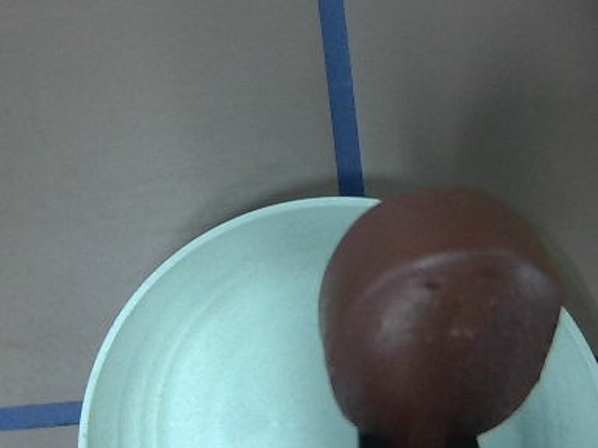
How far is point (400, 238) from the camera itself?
133mm

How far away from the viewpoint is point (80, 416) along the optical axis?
31.4cm

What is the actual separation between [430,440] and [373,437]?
0.01 metres

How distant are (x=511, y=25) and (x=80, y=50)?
17.1cm

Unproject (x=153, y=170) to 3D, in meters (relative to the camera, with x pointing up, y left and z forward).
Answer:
(0.022, 0.058, 0.296)

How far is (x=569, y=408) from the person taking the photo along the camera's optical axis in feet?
0.89

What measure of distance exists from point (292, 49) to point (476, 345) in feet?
0.60

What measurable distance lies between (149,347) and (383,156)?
4.68 inches

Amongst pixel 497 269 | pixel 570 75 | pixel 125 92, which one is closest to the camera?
pixel 497 269

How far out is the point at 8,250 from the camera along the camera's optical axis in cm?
30.8

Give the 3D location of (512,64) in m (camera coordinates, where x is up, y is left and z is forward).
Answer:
(0.062, -0.083, 0.271)

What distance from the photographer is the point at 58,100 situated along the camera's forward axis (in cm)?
29.7

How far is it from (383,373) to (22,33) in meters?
0.23

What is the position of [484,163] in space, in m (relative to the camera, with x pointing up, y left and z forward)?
(0.024, -0.073, 0.277)

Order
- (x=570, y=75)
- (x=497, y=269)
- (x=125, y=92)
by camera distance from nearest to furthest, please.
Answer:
(x=497, y=269) → (x=570, y=75) → (x=125, y=92)

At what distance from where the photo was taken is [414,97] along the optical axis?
27.8 cm

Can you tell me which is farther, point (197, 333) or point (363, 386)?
point (197, 333)

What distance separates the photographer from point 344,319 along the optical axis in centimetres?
13.1

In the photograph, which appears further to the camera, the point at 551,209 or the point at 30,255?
the point at 30,255

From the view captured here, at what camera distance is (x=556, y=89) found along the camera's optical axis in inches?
10.64

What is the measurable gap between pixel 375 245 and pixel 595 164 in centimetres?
17.0

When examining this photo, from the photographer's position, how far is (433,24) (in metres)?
0.27

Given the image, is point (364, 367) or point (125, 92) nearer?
point (364, 367)
